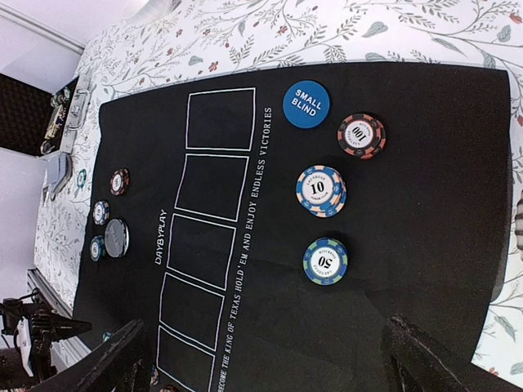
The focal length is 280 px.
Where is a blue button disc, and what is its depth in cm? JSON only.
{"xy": [306, 101], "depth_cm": 26.3}
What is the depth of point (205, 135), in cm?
32.7
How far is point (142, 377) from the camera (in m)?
0.083
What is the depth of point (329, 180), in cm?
23.2
